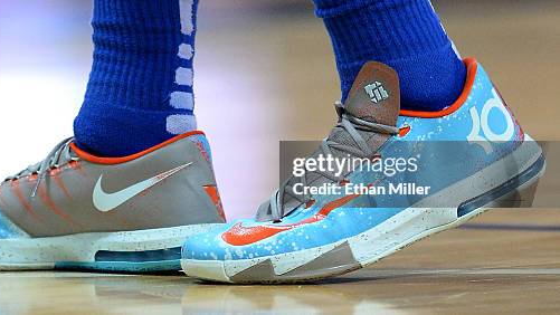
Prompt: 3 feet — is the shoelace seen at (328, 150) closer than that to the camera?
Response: no

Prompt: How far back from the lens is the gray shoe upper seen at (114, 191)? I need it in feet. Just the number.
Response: 5.1

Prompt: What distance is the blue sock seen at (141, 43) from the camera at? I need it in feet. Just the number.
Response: 5.2

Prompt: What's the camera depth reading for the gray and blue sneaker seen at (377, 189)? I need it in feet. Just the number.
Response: 4.7

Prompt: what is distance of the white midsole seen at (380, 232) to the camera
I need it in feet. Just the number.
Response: 4.7

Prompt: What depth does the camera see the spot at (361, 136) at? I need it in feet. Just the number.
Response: 4.7

